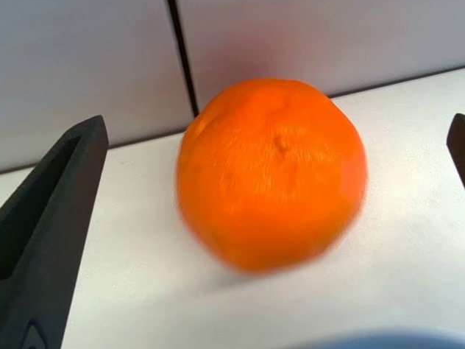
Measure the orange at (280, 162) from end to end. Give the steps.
Physical span ≈ 7.1 cm
Edge pixels: (201, 242), (336, 107)
Span in pixels = √((336 - 201)² + (242 - 107)²) = 191 px
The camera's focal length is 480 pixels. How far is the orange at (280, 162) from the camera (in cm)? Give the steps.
Distance = focal length × physical span / span in pixels = 480 × 7.1 / 191 = 17.8 cm
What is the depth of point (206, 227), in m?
0.172
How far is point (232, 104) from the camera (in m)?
0.174
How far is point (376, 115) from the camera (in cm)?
24.9
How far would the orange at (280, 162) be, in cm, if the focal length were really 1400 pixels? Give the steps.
Distance = focal length × physical span / span in pixels = 1400 × 7.1 / 191 = 52.0 cm
